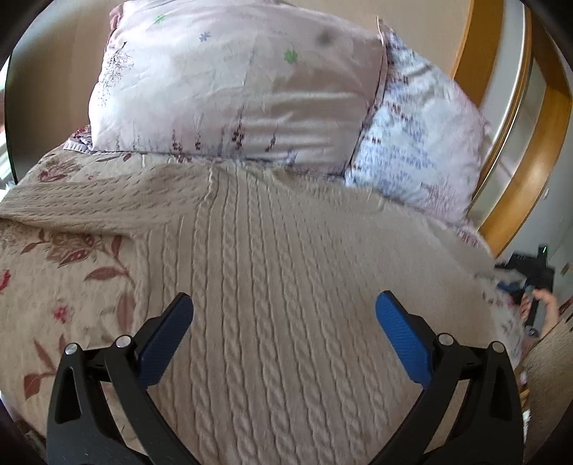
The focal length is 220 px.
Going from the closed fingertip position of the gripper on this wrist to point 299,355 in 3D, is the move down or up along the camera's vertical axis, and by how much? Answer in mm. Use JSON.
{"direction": "down", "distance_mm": 58}

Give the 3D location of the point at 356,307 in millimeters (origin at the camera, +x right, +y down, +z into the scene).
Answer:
(68, 72, 194)

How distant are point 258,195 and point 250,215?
1.88 inches

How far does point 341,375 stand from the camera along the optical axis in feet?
0.456

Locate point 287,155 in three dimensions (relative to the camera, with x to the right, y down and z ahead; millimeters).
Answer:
(4, -131, 358)

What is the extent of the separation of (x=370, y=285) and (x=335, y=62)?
1.131 ft

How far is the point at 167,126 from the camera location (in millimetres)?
271

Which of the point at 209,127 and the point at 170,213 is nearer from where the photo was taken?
the point at 170,213

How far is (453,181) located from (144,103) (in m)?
0.625

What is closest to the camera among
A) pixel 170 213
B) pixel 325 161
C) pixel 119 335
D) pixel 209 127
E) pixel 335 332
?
pixel 119 335

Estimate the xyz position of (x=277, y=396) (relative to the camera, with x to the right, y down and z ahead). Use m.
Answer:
(-0.005, 0.112, 0.118)

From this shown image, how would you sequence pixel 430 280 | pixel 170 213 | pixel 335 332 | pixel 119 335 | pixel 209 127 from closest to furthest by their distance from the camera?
pixel 119 335, pixel 335 332, pixel 170 213, pixel 430 280, pixel 209 127

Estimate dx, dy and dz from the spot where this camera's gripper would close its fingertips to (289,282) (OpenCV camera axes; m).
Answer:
(0.004, 0.011, 0.066)

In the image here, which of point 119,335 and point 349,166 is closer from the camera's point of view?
point 119,335

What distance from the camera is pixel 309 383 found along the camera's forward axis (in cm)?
13.0

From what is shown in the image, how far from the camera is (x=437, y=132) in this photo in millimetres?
355

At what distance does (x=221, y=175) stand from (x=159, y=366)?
26.8 cm

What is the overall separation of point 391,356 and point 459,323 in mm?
144

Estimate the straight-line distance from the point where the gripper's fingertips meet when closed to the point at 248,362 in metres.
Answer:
0.062

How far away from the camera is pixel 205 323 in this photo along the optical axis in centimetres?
14.6

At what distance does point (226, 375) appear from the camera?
0.123 meters

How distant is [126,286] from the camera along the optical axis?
15.0 cm

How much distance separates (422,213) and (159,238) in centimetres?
49.7

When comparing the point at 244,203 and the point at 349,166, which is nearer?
the point at 244,203

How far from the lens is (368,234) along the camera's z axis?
0.964 ft

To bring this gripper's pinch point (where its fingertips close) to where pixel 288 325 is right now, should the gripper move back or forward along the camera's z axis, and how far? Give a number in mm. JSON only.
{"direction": "forward", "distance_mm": 33}

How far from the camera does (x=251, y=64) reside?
0.244m
